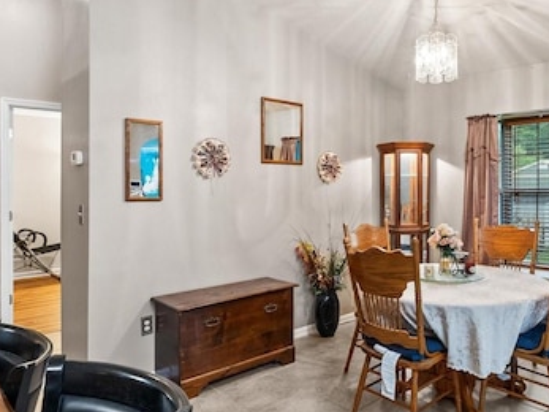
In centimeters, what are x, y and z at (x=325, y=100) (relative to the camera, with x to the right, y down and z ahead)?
(51, -103, 445)

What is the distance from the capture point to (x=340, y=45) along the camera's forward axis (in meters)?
4.34

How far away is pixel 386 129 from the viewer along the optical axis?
16.6 ft

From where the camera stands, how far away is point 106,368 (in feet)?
3.68

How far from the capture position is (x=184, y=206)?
11.8ft

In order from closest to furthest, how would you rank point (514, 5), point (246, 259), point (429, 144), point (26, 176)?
point (514, 5) → point (246, 259) → point (429, 144) → point (26, 176)

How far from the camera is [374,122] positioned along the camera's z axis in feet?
16.2

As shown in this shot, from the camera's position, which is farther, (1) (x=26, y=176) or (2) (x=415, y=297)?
(1) (x=26, y=176)

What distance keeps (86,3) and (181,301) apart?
2.08 meters

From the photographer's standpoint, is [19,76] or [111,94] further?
[19,76]

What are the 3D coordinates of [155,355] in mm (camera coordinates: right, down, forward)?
(-811, 1049, 3494)

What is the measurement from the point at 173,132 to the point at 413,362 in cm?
228

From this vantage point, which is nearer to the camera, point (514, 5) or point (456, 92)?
point (514, 5)

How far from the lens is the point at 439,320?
93.3 inches

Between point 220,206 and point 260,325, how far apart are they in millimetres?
970

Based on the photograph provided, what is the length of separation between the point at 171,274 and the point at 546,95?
354cm

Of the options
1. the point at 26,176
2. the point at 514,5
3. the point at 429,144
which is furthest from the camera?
the point at 26,176

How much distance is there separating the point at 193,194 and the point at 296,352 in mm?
1565

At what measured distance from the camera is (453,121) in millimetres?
4613

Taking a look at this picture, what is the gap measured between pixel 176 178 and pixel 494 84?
311 cm

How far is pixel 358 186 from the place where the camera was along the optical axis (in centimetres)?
481

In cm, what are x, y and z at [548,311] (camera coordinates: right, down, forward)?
(154, 59, 244)

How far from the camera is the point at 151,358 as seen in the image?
11.5 ft
